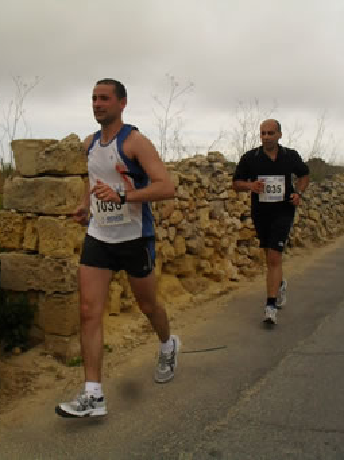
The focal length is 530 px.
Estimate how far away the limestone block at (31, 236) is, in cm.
456.2
